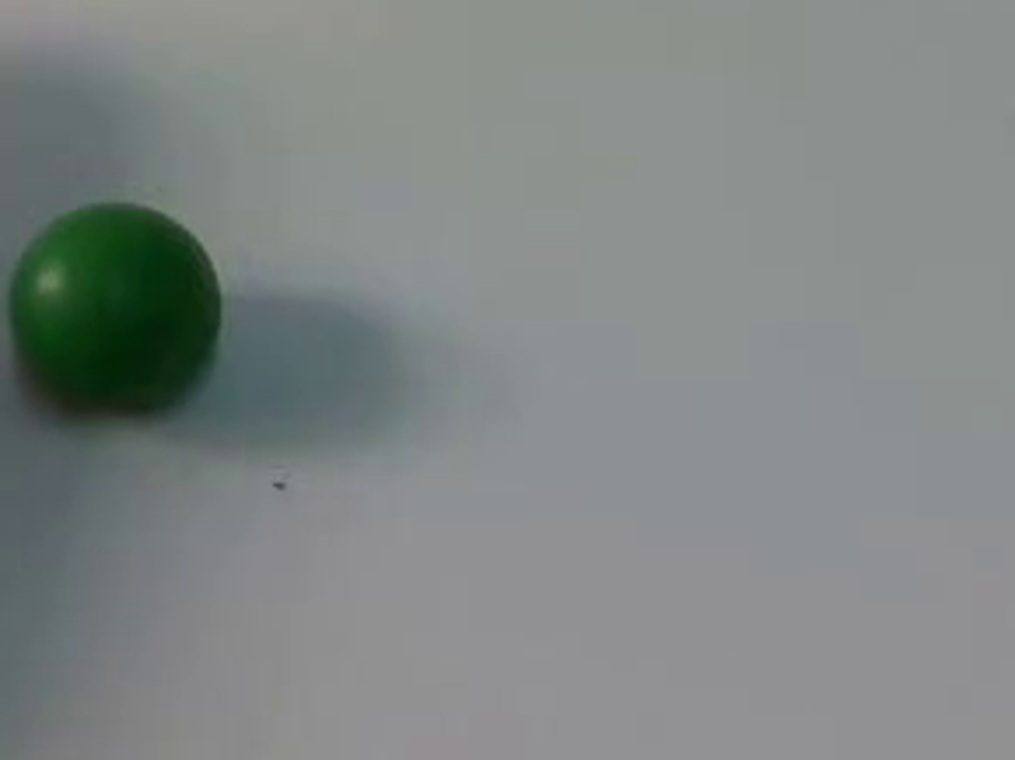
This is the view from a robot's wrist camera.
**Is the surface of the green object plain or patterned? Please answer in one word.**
Plain

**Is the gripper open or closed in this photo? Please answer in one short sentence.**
The gripper is not visible in this photo, so its state cannot be determined.

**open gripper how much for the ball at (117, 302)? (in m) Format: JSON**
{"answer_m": 0.044}

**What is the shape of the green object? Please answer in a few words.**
Round, like a sphere

